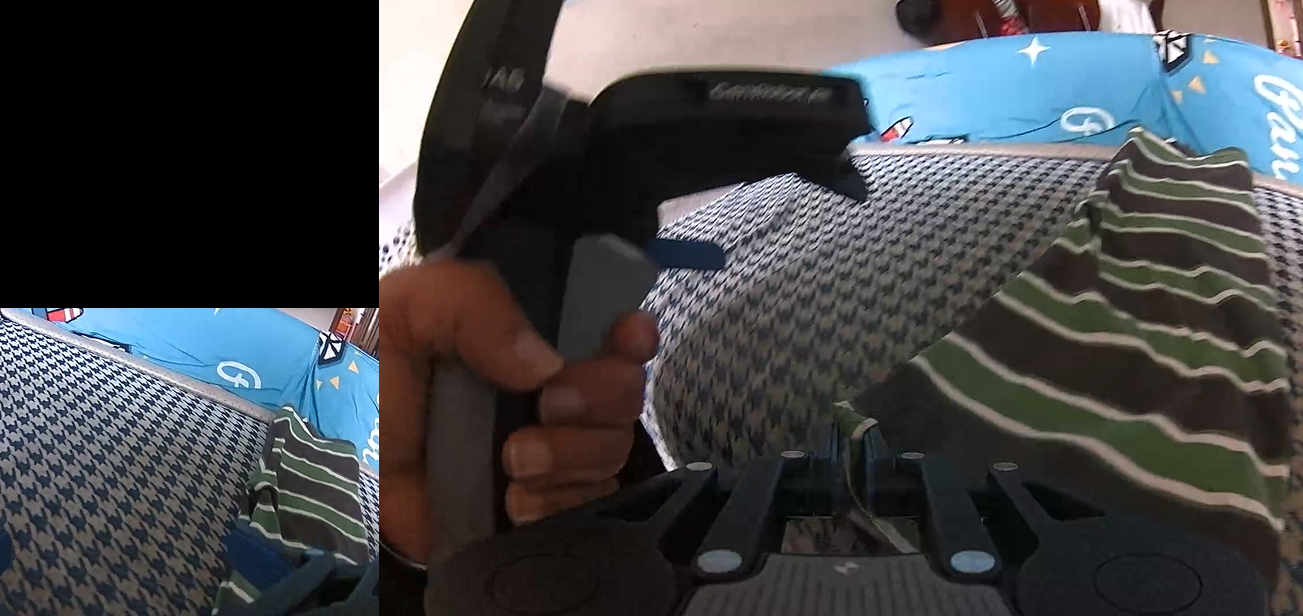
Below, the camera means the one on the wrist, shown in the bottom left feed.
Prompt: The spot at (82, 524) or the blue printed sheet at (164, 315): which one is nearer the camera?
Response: It's the spot at (82, 524).

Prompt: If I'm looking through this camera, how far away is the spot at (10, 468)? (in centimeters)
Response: Depth: 28.5 centimeters.

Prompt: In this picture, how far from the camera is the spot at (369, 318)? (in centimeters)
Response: That's 412.8 centimeters.

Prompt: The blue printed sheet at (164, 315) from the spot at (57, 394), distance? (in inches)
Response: It comes to 10.2 inches.

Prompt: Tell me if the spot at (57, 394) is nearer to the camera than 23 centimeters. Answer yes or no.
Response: No

